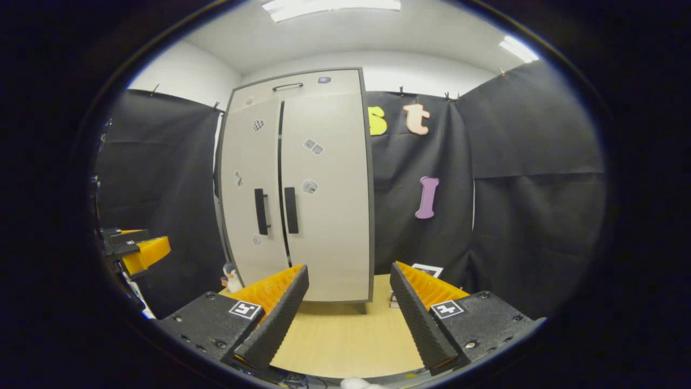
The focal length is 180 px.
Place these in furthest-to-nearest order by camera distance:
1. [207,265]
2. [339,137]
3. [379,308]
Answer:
[207,265] > [379,308] > [339,137]

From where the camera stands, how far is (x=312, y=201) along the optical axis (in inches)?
18.89

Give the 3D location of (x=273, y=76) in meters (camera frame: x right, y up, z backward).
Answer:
(-0.268, 0.515, -0.445)

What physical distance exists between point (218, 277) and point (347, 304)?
102.3 cm

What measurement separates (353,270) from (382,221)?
1.970 feet

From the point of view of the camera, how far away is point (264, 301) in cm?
7.9

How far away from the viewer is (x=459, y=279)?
3.373ft

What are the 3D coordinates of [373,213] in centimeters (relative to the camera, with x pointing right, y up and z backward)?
(8.1, -4.9, -49.5)

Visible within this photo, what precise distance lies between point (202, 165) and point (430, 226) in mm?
1681

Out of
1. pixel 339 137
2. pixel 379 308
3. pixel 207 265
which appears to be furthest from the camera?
pixel 207 265

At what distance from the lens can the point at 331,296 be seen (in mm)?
520

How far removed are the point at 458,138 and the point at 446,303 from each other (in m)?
1.27

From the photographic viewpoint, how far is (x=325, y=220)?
0.49 meters

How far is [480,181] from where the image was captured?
89.6cm

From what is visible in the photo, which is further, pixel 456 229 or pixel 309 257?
pixel 456 229

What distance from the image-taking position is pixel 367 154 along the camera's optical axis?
474 millimetres

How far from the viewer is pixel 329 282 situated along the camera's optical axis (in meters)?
0.51

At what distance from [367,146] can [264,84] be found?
0.48 m

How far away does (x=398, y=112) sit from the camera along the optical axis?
3.220 ft

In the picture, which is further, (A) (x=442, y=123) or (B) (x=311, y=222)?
(A) (x=442, y=123)

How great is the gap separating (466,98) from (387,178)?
3.027 ft

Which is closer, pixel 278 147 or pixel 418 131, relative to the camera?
pixel 278 147

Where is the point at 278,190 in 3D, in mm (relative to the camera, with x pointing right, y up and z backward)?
(-195, 25, -476)
